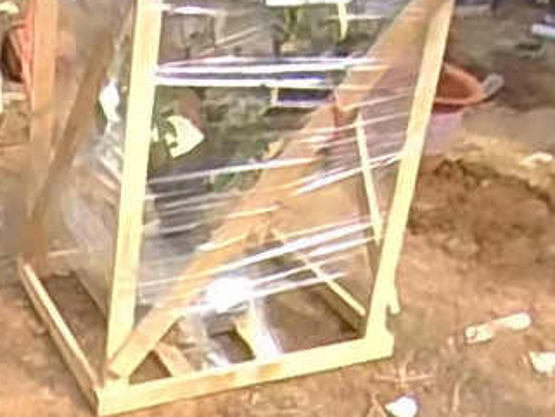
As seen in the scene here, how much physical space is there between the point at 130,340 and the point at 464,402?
1.758 ft

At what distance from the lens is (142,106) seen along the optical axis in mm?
1408

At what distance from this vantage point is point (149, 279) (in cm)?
171.1

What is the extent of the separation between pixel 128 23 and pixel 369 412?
695 mm

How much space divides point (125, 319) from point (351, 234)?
500mm

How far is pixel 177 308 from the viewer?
1.648 meters

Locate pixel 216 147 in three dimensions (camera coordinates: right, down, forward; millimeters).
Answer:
(-95, -94, 1679)

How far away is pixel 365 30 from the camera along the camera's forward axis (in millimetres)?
1671

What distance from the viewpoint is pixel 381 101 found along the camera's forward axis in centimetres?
172.9

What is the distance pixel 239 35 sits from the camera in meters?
1.843

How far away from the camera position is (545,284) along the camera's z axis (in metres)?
2.085

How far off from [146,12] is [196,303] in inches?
21.16

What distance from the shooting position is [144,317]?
156.1 centimetres

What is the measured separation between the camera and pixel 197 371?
1.644 metres

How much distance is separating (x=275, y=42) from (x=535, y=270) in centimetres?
69.9

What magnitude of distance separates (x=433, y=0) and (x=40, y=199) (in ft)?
2.245

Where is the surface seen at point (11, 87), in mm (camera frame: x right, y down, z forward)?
(-687, -314, 2735)

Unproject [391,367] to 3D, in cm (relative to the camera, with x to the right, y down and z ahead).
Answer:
(17.9, 25.4, 175.1)
